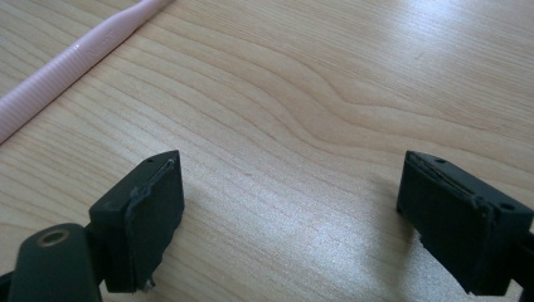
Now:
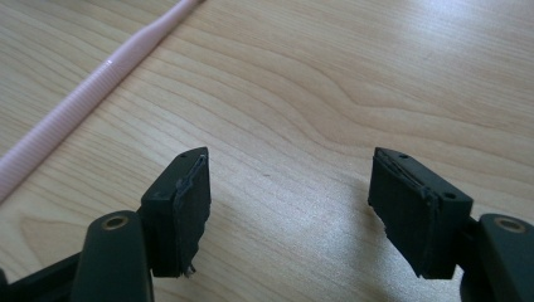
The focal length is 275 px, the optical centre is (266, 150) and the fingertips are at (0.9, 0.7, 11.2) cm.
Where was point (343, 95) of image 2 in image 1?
[332, 91]
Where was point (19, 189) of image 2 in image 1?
out of view
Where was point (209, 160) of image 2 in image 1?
[184, 159]
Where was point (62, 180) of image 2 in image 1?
[12, 176]
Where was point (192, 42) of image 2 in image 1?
[172, 31]
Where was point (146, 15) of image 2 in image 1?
[124, 1]
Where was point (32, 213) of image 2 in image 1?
out of view
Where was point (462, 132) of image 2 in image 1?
[455, 134]
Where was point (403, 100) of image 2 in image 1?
[395, 99]
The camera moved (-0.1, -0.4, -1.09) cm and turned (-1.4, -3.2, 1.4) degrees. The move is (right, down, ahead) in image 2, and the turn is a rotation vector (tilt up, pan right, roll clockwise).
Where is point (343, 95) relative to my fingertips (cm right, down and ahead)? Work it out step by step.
Match in image 1: (332, 91)
Lens distortion: small
With the camera's turn undone = (332, 91) rotated by (1.4, 3.2, -1.4) degrees = (347, 81)
Parallax in y = 81 - 95 = -14 px
Pixels from centre = 81 - 150 = -69 px
Depth = (focal length · move down - pixels from centre · move ahead) / parallax = (275 · (-0.4) - (-69) · (-1.09)) / (-14) = (-110 - 75.21) / (-14) = -185.21 / (-14) = 13.2 cm
Right of the camera = (x - centre x) · depth / focal length = (343 - 266) · 13.2 / 275 = 3.7 cm
Down from the camera = (y - centre y) · depth / focal length = (95 - 150) · 13.2 / 275 = -2.6 cm
From the fingertips = (right, down, depth) - fingertips = (3.7, -2.6, 13.2) - (0.9, 0.7, 11.2) = (2.8, -3.3, 2.0) cm
Between the fingers? no
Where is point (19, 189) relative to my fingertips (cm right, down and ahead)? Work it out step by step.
Match in image 1: out of view, so can't triangulate
Depth by eye ≈ 12.6 cm
Right of the camera = (x - centre x) · depth / focal length = (19 - 266) · 12.6 / 275 = -11.3 cm
Down from the camera = (y - centre y) · depth / focal length = (189 - 150) · 12.6 / 275 = 1.8 cm
From the fingertips = (right, down, depth) - fingertips = (-11.3, 1.8, 12.6) - (0.9, 0.7, 11.2) = (-12.2, 1.1, 1.4) cm
Between the fingers? no
